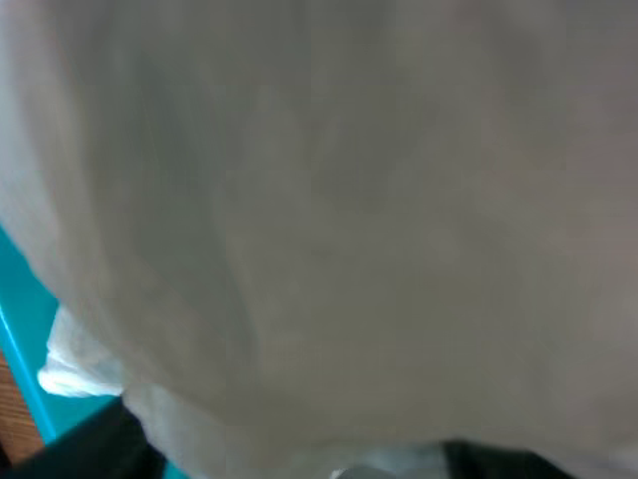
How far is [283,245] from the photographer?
85 mm

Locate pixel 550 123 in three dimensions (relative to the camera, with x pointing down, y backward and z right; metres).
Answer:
(-0.017, -0.065, 0.035)

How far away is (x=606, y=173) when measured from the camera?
0.222 feet

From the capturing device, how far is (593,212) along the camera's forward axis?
0.234ft

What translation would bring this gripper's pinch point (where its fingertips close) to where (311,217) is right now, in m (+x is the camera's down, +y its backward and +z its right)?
(-0.038, 0.014, 0.001)

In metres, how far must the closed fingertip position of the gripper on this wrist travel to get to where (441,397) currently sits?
0.03

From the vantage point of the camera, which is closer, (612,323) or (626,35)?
(626,35)

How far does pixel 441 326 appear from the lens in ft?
0.29

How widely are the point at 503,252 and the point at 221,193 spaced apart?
53mm

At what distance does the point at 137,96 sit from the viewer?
0.07 meters

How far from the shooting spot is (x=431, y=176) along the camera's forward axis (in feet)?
0.24

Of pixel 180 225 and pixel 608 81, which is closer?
pixel 608 81

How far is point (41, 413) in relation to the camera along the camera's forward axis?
0.11m

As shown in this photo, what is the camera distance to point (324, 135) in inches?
2.86

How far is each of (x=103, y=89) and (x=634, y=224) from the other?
9.1 centimetres

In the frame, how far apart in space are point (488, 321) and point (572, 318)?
0.01 metres

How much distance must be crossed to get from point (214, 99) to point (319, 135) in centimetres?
1.8

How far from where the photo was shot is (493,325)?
3.39 inches

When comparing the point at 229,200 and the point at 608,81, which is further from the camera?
the point at 229,200

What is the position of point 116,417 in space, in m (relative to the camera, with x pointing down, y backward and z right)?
(0.029, -0.069, -0.033)

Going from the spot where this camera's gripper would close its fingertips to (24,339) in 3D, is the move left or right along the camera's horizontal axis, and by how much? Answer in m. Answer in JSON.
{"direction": "left", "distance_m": 0.063}

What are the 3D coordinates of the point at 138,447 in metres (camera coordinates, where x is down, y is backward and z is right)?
(0.034, -0.070, -0.030)

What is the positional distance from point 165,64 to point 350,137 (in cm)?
3.2

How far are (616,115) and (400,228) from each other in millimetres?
37

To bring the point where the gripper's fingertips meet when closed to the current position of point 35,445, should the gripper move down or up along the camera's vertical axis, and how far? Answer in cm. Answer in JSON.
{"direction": "down", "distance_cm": 3.8}
